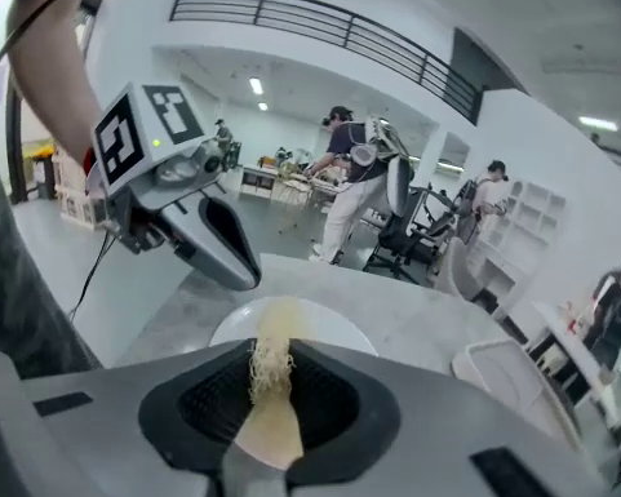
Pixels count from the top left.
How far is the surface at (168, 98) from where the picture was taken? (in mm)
About 97 mm.
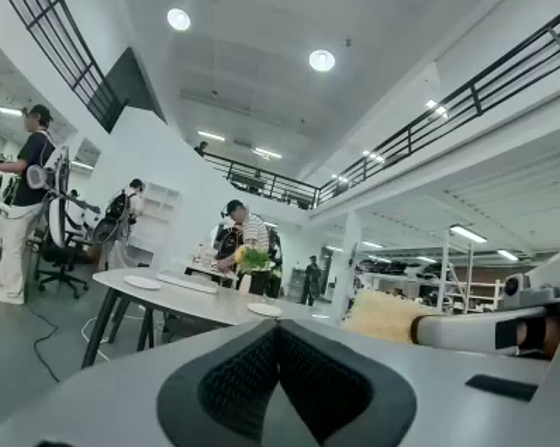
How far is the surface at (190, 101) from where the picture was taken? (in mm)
About 6388 mm.
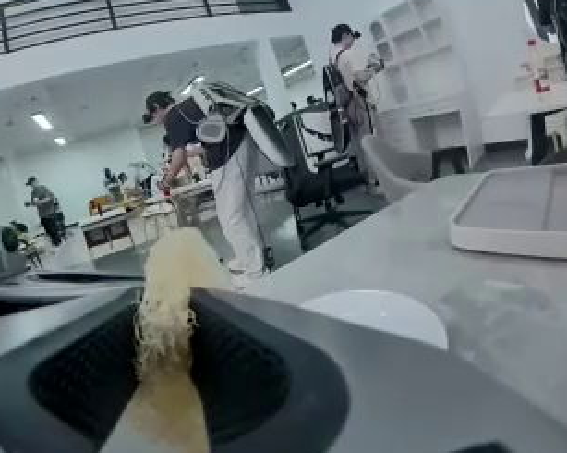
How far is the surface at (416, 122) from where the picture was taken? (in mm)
About 3297 mm.
